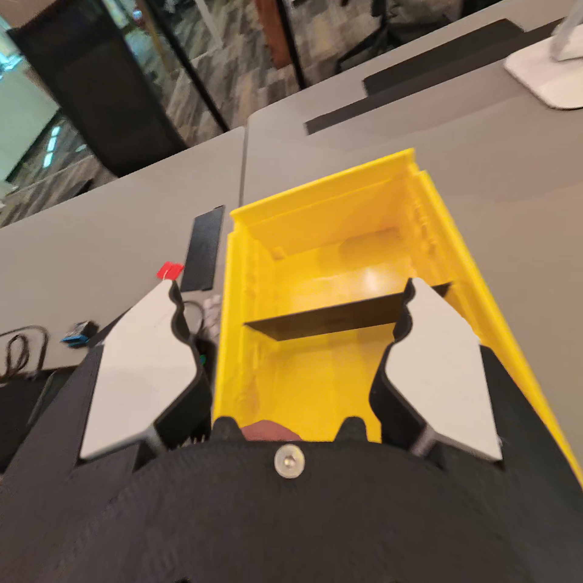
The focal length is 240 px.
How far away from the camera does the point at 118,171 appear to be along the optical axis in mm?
1018

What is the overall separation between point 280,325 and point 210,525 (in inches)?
8.80

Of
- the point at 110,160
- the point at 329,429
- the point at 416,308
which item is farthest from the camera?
the point at 110,160

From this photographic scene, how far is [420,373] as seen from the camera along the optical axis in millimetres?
71

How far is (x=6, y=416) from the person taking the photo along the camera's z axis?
406 mm

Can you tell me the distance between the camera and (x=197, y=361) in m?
0.075

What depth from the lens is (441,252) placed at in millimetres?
216

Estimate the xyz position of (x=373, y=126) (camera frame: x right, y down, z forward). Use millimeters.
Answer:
(146, -295, 438)

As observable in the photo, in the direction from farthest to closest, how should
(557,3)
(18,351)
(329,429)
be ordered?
(18,351)
(557,3)
(329,429)

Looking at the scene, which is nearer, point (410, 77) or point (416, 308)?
point (416, 308)

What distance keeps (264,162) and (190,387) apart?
0.532 m

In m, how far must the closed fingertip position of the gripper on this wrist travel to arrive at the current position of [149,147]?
1.034

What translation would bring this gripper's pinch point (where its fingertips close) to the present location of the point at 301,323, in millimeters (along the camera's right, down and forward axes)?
(11, 45, 119)

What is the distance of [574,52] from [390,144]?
0.260 m

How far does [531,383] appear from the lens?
0.141 metres

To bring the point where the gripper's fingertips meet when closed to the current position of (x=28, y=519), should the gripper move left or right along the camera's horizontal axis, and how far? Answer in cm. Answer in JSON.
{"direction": "left", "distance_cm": 4.8}

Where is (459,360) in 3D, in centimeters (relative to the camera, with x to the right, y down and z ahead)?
(5.1, 2.1, 7.5)

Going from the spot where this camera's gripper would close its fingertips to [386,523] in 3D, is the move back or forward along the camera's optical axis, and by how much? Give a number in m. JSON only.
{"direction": "back", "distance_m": 0.102}

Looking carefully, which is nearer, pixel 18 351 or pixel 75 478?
pixel 75 478

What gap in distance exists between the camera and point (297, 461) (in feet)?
0.165

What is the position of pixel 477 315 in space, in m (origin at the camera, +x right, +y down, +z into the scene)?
(0.135, 0.018, 0.177)

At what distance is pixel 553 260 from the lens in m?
0.251

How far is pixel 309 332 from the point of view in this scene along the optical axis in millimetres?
290

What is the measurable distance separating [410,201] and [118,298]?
21.41 inches

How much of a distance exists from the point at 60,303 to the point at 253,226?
54.7 cm

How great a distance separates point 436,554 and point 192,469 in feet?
0.143

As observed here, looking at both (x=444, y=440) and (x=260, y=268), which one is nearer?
(x=444, y=440)
